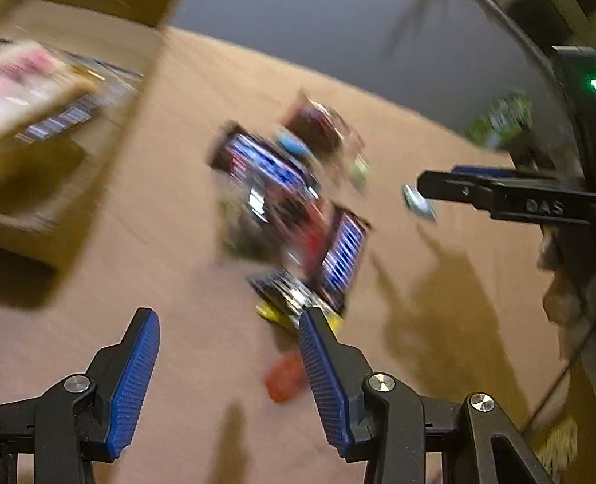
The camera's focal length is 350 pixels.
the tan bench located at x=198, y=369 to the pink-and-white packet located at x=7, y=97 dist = 18.2 cm
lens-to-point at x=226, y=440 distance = 16.8 cm
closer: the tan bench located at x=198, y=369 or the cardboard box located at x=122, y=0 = The tan bench
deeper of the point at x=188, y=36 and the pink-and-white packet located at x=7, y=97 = The point at x=188, y=36
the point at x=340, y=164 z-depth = 30.6 cm
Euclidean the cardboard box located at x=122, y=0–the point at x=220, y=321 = 28.6 cm
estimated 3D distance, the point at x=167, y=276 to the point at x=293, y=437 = 12.2 cm
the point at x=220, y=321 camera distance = 19.4 cm
